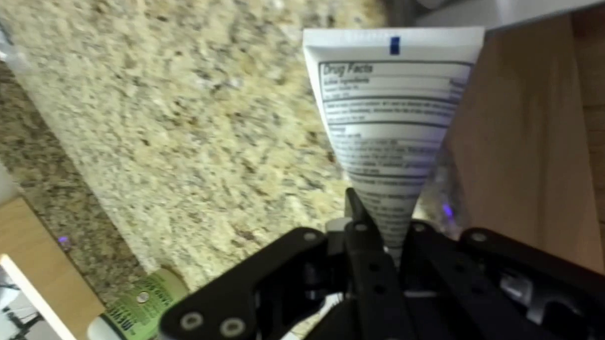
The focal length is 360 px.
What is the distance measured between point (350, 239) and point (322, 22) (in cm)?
11.2

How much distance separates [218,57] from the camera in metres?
0.239

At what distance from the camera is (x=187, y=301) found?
0.298 feet

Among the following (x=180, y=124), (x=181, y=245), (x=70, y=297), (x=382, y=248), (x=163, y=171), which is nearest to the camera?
(x=382, y=248)

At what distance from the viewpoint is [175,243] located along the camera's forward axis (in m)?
0.481

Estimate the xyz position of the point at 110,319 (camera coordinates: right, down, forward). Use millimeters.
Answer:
(-250, 196, 477)

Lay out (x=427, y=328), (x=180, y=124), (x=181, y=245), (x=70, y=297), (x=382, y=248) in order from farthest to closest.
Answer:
(x=70, y=297) > (x=181, y=245) > (x=180, y=124) > (x=382, y=248) > (x=427, y=328)

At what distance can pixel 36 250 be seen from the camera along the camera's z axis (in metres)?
0.528

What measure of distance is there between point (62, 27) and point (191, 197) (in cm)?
20.7

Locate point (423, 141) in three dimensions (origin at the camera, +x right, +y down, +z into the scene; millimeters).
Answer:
(38, -9, 116)

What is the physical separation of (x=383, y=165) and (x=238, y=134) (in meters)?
0.170

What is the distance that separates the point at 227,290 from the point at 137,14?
24.9 centimetres

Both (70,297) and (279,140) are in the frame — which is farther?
(70,297)

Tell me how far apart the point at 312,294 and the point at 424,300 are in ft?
0.135

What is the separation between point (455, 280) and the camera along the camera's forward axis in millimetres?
93

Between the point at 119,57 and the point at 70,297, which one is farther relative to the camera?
the point at 70,297

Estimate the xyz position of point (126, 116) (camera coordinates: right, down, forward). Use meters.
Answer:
(-0.179, -0.055, 0.373)

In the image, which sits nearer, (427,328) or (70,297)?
(427,328)

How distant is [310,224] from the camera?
0.273 m

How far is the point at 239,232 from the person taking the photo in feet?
1.160

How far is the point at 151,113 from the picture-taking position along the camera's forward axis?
33.7 cm

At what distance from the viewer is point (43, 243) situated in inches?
21.04

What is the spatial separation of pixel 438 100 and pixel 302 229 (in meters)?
0.060
